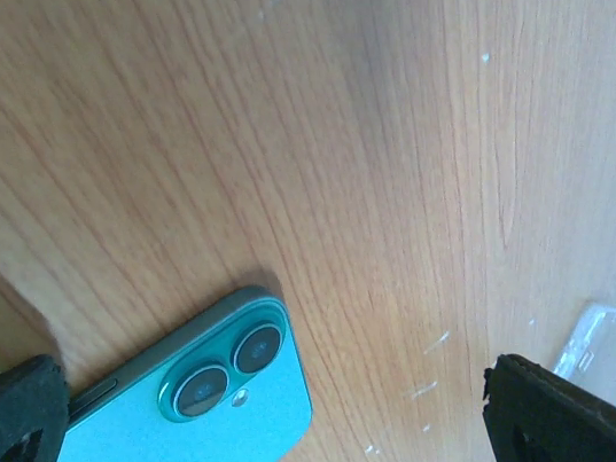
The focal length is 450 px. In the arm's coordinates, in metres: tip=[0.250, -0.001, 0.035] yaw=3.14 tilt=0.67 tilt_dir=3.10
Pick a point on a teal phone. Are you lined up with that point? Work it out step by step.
Teal phone: at (192, 423)
Where the gripper would land if lowered straight down: (220, 329)
Error right in the picture ≈ -0.010 m
Error up in the picture ≈ -0.026 m
Picture right, in the arm's axes = (cos(yaw), sin(yaw)) = (cos(3.14), sin(3.14)) = (-1.000, 0.002)
Picture up, in the arm's axes = (-sin(yaw), cos(yaw)) = (-0.002, -1.000)
Move = error right × picture right + error up × picture up = -0.010 × (-1.000, 0.002) + (-0.026) × (-0.002, -1.000) = (0.010, 0.026) m
Target = tip + move = (0.250, -0.001) + (0.010, 0.026) = (0.260, 0.025) m
Length of the move = √(0.010² + 0.026²) = 0.028 m
Lined up (within 0.02 m)? 0.028 ≥ 0.02, so no
